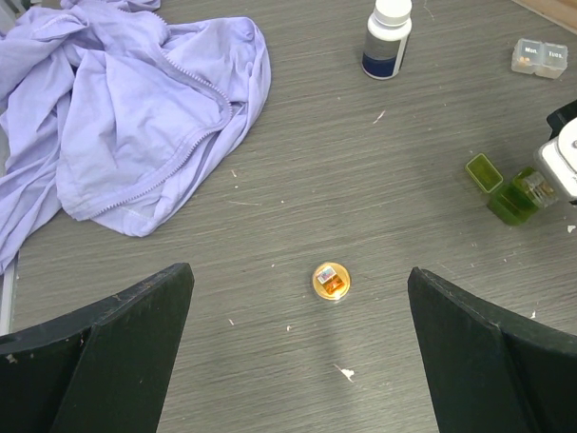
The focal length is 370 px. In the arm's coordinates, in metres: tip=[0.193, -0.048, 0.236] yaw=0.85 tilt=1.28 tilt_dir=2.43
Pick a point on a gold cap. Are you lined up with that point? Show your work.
Gold cap: pixel (330, 276)
Where the gripper would land if lowered vertically: (309, 338)
Error right in the picture ~ 0.021 m
Error up in the picture ~ 0.057 m
Picture right, in the arm's axes = (cos(yaw), sin(yaw)) = (cos(0.85), sin(0.85)) = (0.660, 0.751)
Picture up, in the arm's axes = (-sin(yaw), cos(yaw)) = (-0.751, 0.660)
Move = error right * picture right + error up * picture up = 0.021 * (0.660, 0.751) + 0.057 * (-0.751, 0.660) = (-0.029, 0.053) m
New position = tip + move = (0.193, -0.048) + (-0.029, 0.053) = (0.164, 0.005) m
Distance to move = sqrt((-0.029)**2 + 0.053**2) = 0.060 m
Lined up (within 0.02 m)? 0.060 >= 0.02, so no
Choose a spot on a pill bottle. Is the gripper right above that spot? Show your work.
Pill bottle: pixel (390, 23)
Where the gripper would land if lowered vertically: (309, 338)
Error right in the picture ~ 0.089 m
Error up in the picture ~ 0.317 m
Picture right, in the arm's axes = (cos(yaw), sin(yaw)) = (cos(0.85), sin(0.85)) = (0.660, 0.751)
Picture up, in the arm's axes = (-sin(yaw), cos(yaw)) = (-0.751, 0.660)
Move = error right * picture right + error up * picture up = 0.089 * (0.660, 0.751) + 0.317 * (-0.751, 0.660) = (-0.179, 0.276) m
New position = tip + move = (0.193, -0.048) + (-0.179, 0.276) = (0.014, 0.228) m
Distance to move = sqrt((-0.179)**2 + 0.276**2) = 0.329 m
Lined up (within 0.02 m)? 0.329 >= 0.02, so no
